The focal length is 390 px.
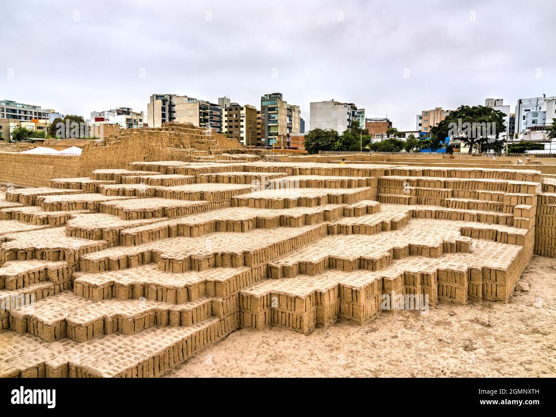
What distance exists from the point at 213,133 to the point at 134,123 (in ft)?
177

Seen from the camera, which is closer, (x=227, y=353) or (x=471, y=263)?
(x=227, y=353)

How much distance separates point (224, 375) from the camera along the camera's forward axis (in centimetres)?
456

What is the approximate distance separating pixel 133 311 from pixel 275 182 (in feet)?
21.9

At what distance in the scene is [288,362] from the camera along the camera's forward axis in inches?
192

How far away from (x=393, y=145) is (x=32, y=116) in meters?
69.1

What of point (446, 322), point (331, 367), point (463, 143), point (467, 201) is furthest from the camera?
point (463, 143)

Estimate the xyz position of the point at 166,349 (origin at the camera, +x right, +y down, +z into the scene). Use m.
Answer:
(-1.29, 1.63, 4.55)

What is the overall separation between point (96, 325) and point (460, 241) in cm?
655

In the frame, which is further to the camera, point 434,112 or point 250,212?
point 434,112

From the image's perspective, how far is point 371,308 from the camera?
6.08 metres

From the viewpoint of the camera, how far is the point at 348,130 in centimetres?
4519

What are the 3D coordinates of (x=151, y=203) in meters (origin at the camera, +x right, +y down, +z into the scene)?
(-2.75, -0.11, 8.55)

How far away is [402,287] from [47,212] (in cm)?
719

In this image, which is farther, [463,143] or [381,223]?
[463,143]

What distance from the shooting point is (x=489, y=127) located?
93.7 ft

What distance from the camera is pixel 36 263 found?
591 cm

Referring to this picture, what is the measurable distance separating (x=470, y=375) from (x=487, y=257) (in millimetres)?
3403

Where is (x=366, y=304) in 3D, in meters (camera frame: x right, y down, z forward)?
(1.34, 1.44, 5.96)

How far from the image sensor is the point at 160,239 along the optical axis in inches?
279

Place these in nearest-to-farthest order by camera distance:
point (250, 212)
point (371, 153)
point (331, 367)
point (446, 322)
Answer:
point (331, 367) < point (446, 322) < point (250, 212) < point (371, 153)

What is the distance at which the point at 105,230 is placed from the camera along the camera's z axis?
6.66 metres

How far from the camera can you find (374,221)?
8.73 metres
